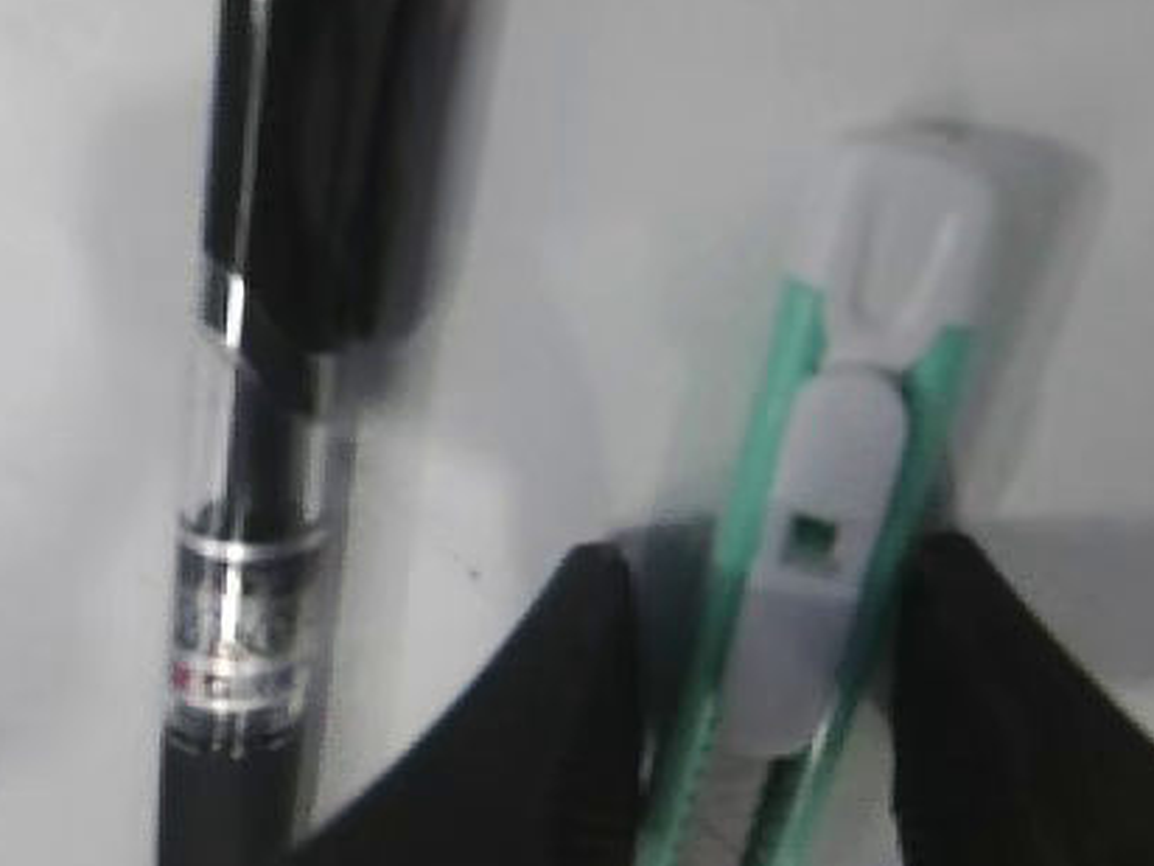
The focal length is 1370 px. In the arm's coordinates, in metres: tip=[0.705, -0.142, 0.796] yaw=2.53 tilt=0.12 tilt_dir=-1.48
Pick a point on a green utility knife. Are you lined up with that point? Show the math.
Green utility knife: pixel (810, 631)
Where the gripper would land: (760, 583)
Offset right in the picture ≈ 0.004 m
Offset up in the picture ≈ 0.005 m (measured in the arm's xy plane; from this camera angle, the point appears below the landing spot)
Picture right, in the arm's axes = (cos(yaw), sin(yaw)) = (cos(2.53), sin(2.53)) = (-0.819, 0.574)
Picture up, in the arm's axes = (-sin(yaw), cos(yaw)) = (-0.574, -0.819)
Move = offset right × picture right + offset up × picture up = 0.004 × (-0.819, 0.574) + 0.005 × (-0.574, -0.819) = (-0.006, -0.002) m
New position = tip + move = (0.705, -0.142) + (-0.006, -0.002) = (0.699, -0.144) m
Distance to move = √((-0.006)² + (-0.002)²) = 0.006 m
Lined up (within 0.02 m)? 0.006 < 0.02, so yes
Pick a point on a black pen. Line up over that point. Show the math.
Black pen: pixel (292, 318)
Where the gripper would land: (760, 583)
Offset right in the picture ≈ -0.036 m
Offset up in the picture ≈ 0.027 m
Picture right, in the arm's axes = (cos(yaw), sin(yaw)) = (cos(2.53), sin(2.53)) = (-0.819, 0.574)
Picture up, in the arm's axes = (-sin(yaw), cos(yaw)) = (-0.574, -0.819)
Move = offset right × picture right + offset up × picture up = -0.036 × (-0.819, 0.574) + 0.027 × (-0.574, -0.819) = (0.014, -0.043) m
New position = tip + move = (0.705, -0.142) + (0.014, -0.043) = (0.719, -0.185) m
Distance to move = √(0.014² + (-0.043)²) = 0.045 m
Already lined up (within 0.02 m)? 0.045 ≥ 0.02, so no
